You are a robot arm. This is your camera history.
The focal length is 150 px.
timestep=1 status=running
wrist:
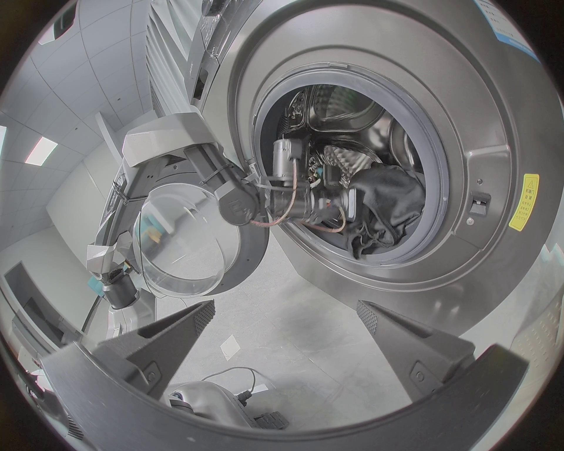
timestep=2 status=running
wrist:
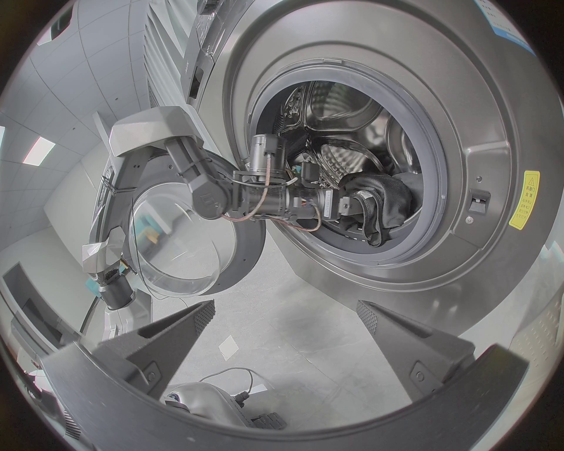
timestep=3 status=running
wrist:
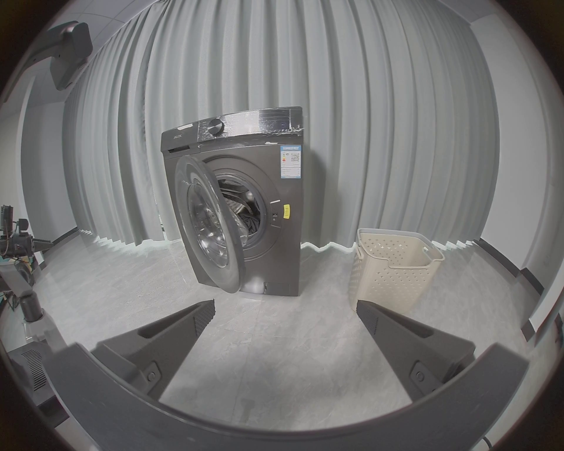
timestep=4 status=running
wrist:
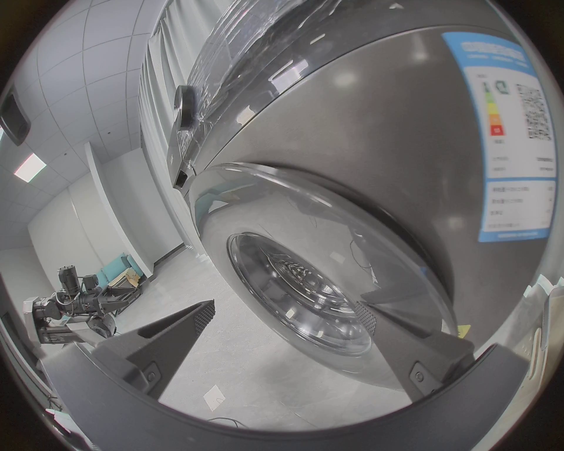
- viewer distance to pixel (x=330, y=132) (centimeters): 7.4
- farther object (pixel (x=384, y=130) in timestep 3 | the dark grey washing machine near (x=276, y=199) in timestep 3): pixel (x=384, y=130) in timestep 3
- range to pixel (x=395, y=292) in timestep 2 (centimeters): 22.3
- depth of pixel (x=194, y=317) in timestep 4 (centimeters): 7.0
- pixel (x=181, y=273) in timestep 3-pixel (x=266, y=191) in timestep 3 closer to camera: pixel (x=266, y=191) in timestep 3
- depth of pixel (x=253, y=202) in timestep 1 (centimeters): 21.9
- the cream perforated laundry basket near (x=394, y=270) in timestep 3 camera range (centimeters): 49.3
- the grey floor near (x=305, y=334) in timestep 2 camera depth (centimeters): 47.0
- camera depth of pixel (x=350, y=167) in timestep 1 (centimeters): 46.6
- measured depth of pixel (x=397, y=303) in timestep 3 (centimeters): 55.7
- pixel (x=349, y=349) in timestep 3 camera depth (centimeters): 48.7
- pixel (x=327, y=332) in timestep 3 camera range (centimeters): 57.3
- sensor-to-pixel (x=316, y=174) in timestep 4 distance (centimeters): 9.5
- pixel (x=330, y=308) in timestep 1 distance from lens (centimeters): 51.6
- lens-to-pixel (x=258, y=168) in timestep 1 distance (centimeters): 32.0
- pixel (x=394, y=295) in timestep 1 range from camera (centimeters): 24.0
